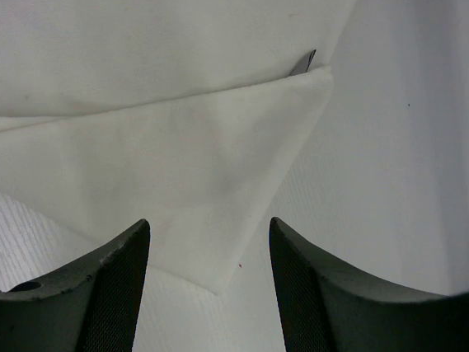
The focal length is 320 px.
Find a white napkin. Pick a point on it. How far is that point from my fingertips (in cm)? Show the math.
Where the fingertips would meet: pixel (206, 224), depth ≈ 14.9 cm
White napkin: pixel (197, 165), depth ≈ 27.1 cm
Forward = object depth - fingertip depth = 27.1 - 14.9 = 12.2 cm
Right of the fingertips ≈ -0.9 cm
Down from the fingertips ≈ -3.4 cm
Total distance = √(forward² + right² + down²) = √(12.2² + (-0.9)² + (-3.4)²) = 12.7 cm
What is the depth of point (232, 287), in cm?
29.5
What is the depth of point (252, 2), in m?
0.279
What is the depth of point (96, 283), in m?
0.080
